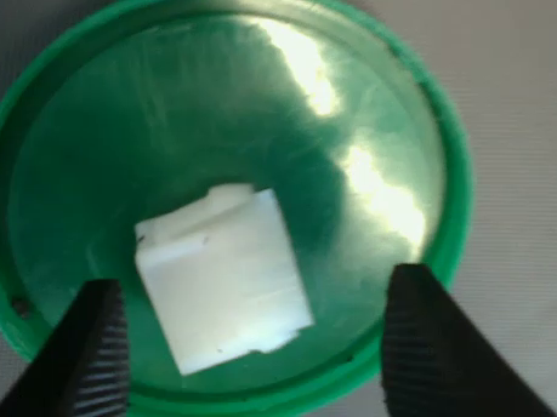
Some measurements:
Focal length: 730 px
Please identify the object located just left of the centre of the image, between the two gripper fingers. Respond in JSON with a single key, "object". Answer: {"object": "small white block-like item"}
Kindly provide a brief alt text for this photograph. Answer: White block on a round green surface
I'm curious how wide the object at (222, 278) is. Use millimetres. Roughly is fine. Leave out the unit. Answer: 26
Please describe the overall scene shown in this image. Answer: A round, shiny green dish or lid with a raised rim rests on a grey surface, and a small white block-like item lies on it. Bright reflections appear on the green surface towards the upper right. Two dark gripper fingers extend into view from the lower corners.
